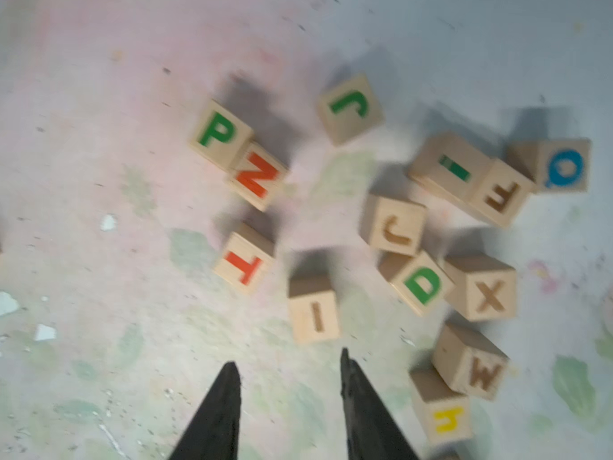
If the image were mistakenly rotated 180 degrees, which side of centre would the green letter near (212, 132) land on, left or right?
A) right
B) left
A) right

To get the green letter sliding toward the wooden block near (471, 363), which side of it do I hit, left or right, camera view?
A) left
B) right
A) left

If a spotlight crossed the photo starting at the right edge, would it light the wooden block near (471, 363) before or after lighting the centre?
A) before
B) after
A) before

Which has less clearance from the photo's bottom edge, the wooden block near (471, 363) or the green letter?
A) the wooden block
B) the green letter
A) the wooden block

